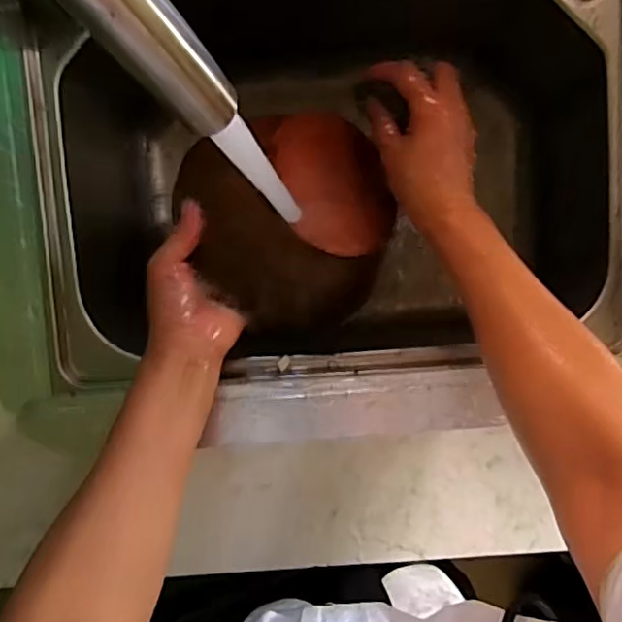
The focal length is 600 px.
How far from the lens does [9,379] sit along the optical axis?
1.534 ft

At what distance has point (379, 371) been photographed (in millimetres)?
464

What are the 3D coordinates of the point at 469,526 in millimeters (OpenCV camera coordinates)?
(127, 173, 458)

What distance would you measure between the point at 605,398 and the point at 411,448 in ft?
0.58

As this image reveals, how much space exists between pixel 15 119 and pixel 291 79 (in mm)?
267

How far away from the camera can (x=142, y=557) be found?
0.36 metres

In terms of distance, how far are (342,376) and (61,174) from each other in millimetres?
265

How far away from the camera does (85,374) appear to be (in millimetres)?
473

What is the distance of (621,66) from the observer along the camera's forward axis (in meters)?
0.45

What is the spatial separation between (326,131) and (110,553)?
31.8 centimetres

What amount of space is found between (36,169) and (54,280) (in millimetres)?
83

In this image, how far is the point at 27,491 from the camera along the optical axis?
1.550 feet

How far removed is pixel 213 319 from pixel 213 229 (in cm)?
6.5

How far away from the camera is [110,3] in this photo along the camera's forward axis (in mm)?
170

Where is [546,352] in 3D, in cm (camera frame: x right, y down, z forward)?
(14.0, 2.5, 34.1)

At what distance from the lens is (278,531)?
0.46 metres

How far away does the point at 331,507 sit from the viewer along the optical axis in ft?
1.51

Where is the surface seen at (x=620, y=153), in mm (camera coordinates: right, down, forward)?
(242, -121, 456)
